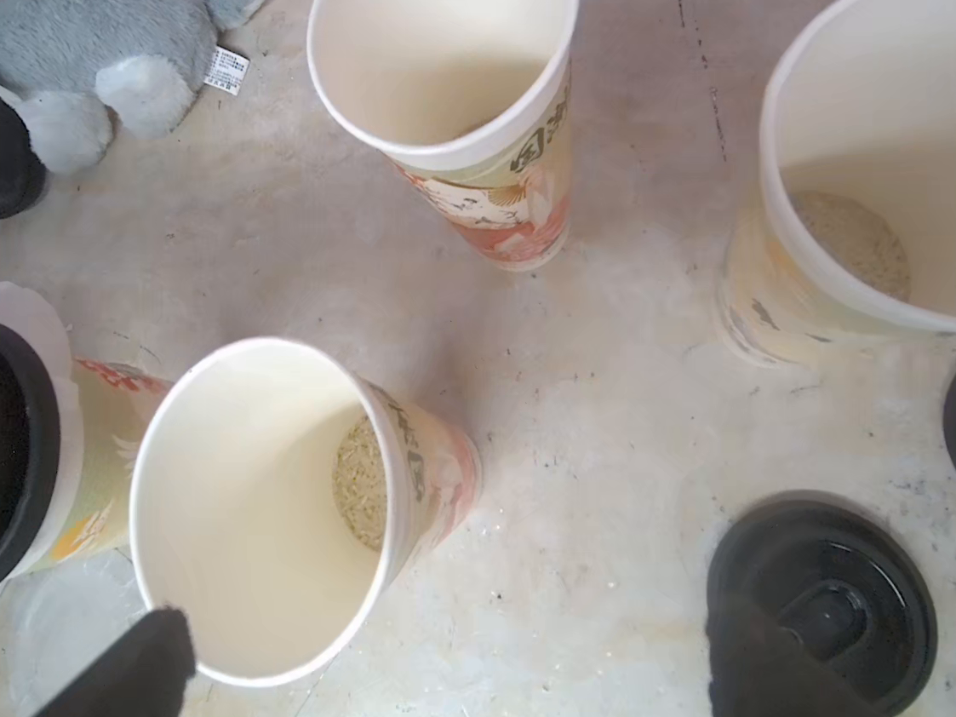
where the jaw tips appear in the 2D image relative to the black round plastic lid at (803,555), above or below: below
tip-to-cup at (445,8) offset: left 1 mm, up 92 mm, forward 187 mm
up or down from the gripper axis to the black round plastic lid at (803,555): down
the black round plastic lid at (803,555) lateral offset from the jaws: right 160 mm
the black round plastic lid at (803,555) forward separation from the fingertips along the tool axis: 126 mm
